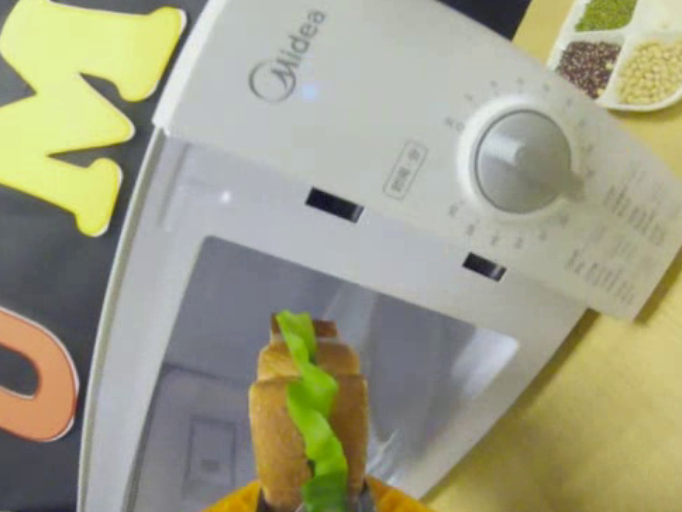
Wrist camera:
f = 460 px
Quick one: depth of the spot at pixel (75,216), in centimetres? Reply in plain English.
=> The z-distance from the camera to the spot at pixel (75,216) is 51.0 cm.
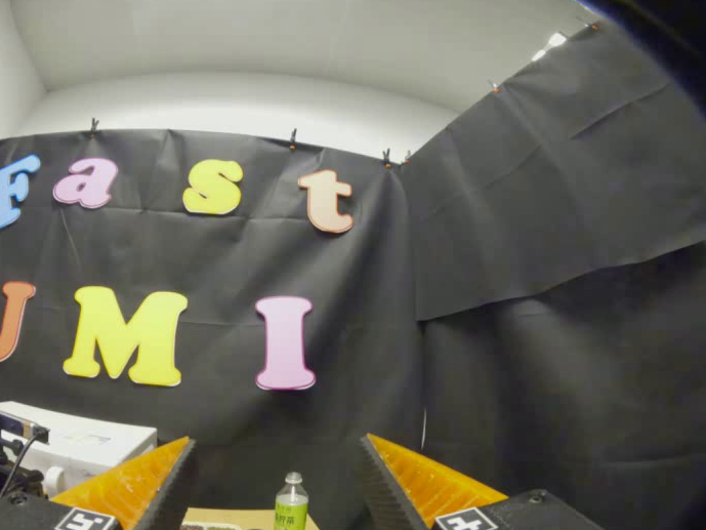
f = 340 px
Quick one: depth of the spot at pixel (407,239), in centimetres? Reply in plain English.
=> The z-distance from the camera to the spot at pixel (407,239) is 112.5 cm.
